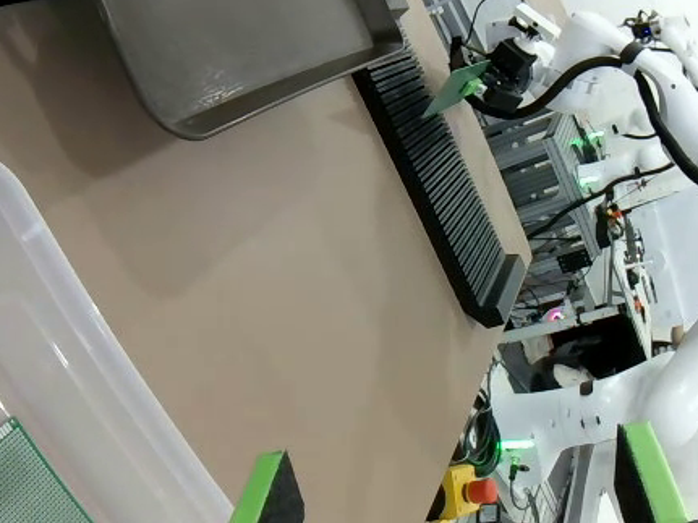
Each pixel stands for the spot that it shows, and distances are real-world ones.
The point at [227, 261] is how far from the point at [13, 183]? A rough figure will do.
about 10 inches
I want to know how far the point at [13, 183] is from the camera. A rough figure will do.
about 9 inches
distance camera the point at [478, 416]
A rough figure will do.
about 40 inches
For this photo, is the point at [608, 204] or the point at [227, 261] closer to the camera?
the point at [227, 261]
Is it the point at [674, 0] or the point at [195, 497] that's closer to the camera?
the point at [195, 497]
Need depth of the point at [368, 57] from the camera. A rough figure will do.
about 24 inches
